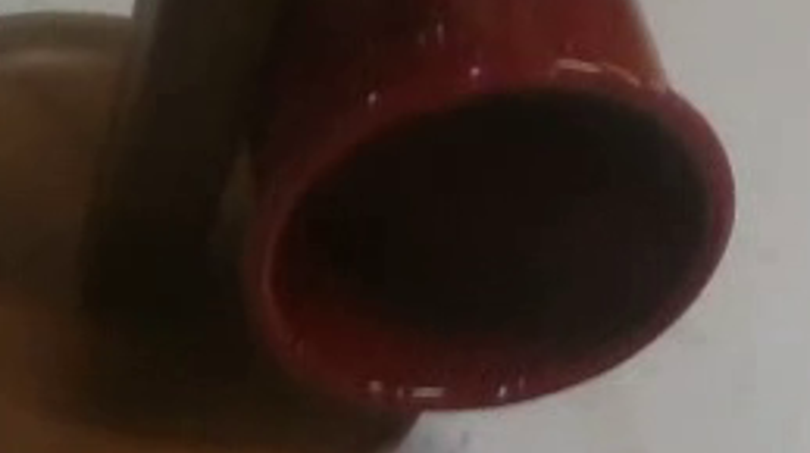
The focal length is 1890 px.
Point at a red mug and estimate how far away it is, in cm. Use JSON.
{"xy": [495, 204], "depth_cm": 42.9}
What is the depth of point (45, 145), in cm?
43.9
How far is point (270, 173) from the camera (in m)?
0.359
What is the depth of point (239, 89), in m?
0.372
